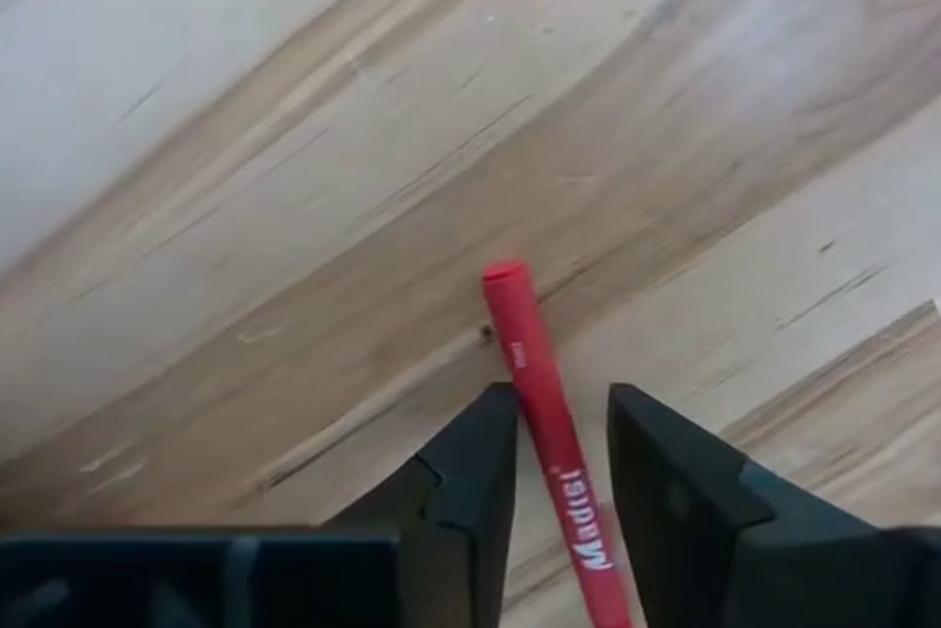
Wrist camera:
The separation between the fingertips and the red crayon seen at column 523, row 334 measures 0.023 meters.
